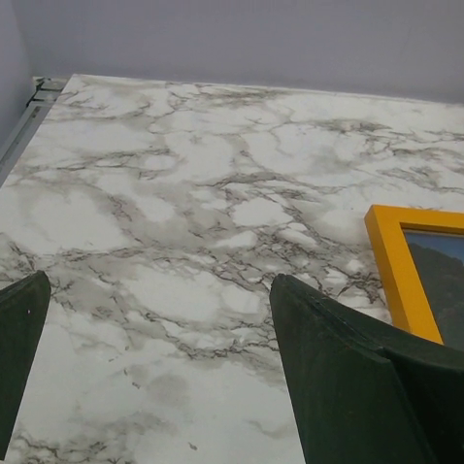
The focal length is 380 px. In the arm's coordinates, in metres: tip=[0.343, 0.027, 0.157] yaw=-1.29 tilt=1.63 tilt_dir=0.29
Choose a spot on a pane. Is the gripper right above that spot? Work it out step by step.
Pane: at (449, 261)
Where the gripper would land: (161, 410)
Error right in the image ≈ 0.245 m
Error up in the image ≈ 0.121 m
Image right, in the arm's axes = (cos(yaw), sin(yaw)) = (cos(-1.29), sin(-1.29)) = (0.277, -0.961)
Image up, in the arm's axes = (-sin(yaw), cos(yaw)) = (0.961, 0.277)
Move = error right * image right + error up * image up = 0.245 * (0.277, -0.961) + 0.121 * (0.961, 0.277) = (0.184, -0.202) m
Target = tip + move = (0.343, 0.027) + (0.184, -0.202) = (0.527, -0.175) m
Length of the move = sqrt(0.184^2 + (-0.202)^2) = 0.273 m
Lined up (within 0.02 m)? 0.273 >= 0.02, so no
